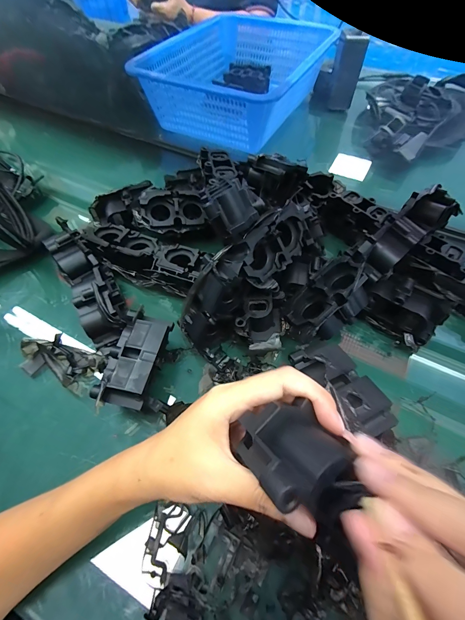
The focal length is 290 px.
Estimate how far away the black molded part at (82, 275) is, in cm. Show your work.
Opposite edges: (59, 217), (115, 341)
Actual size ≈ 17.4 cm
Size in pixels = √((115 - 59)² + (341 - 217)²) = 136 px
Distance = focal length · actual size / size in pixels = 290 · 17.4 / 136 = 37.1 cm
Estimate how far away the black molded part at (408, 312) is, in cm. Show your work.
Opposite edges: (374, 284), (441, 325)
Actual size ≈ 9.3 cm
Size in pixels = √((441 - 374)² + (325 - 284)²) = 79 px
Distance = focal length · actual size / size in pixels = 290 · 9.3 / 79 = 34.1 cm
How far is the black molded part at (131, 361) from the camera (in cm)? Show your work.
Opposite edges: (139, 311), (127, 408)
Actual size ≈ 10.6 cm
Size in pixels = √((139 - 127)² + (408 - 311)²) = 98 px
Distance = focal length · actual size / size in pixels = 290 · 10.6 / 98 = 31.4 cm
